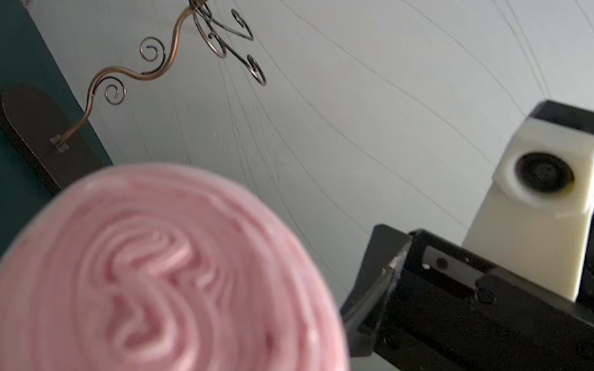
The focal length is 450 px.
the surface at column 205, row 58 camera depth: 75.1cm.
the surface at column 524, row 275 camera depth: 25.9cm.
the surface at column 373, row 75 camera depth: 69.3cm.
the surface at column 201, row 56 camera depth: 75.2cm.
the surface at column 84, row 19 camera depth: 79.5cm.
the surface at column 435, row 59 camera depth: 67.0cm.
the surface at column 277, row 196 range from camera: 75.5cm.
